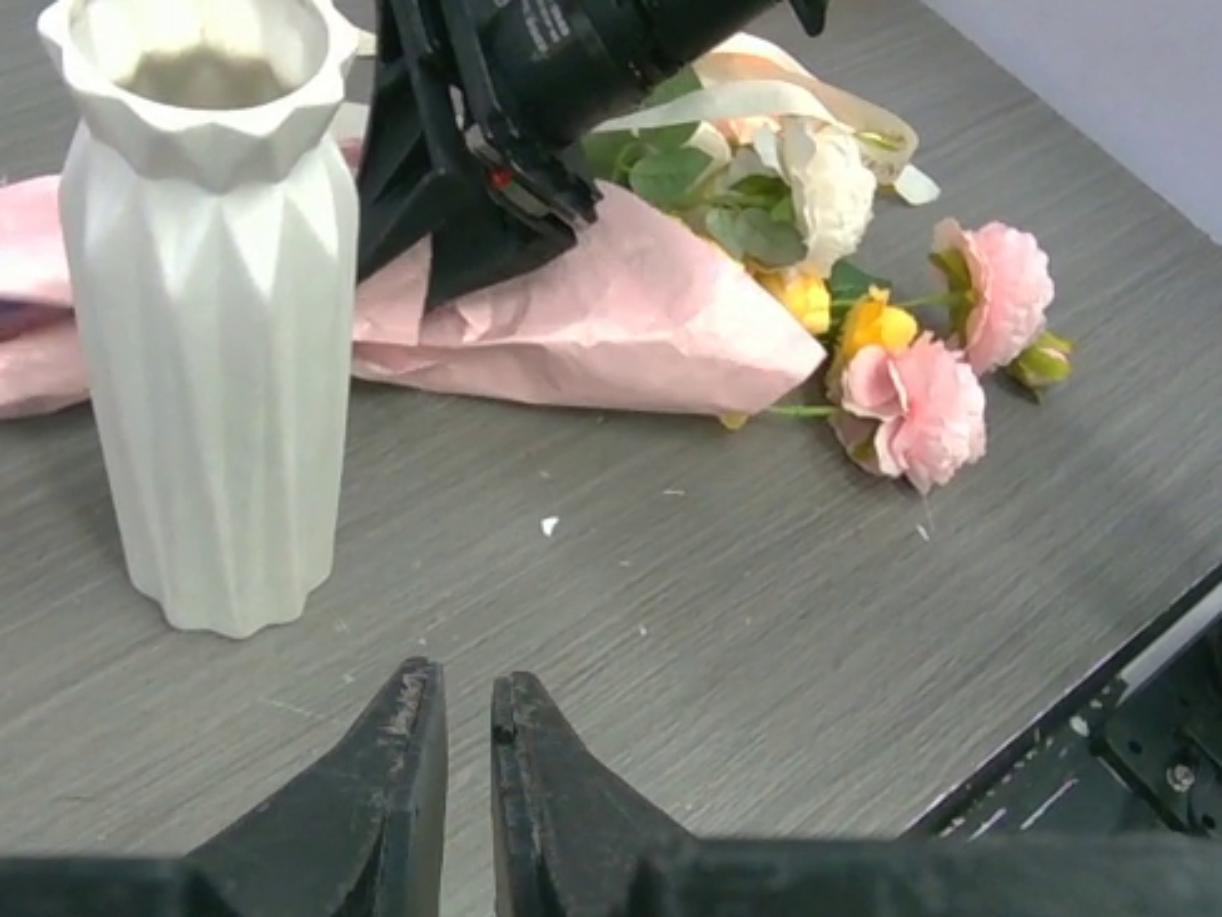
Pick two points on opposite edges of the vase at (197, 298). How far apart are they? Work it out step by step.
True size ≈ 7.4 cm
Opposite edges: (73, 298), (354, 298)
Apparent size = 354 - 73 = 281 px
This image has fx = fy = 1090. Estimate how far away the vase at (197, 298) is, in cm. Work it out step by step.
Distance from the camera = focal length × true size / apparent size = 1090 × 7.4 / 281 = 28.7 cm
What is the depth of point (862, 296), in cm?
53.0
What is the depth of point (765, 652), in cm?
46.7
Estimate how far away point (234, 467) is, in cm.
33.0
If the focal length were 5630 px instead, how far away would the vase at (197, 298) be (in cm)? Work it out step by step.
Distance from the camera = focal length × true size / apparent size = 5630 × 7.4 / 281 = 148.3 cm
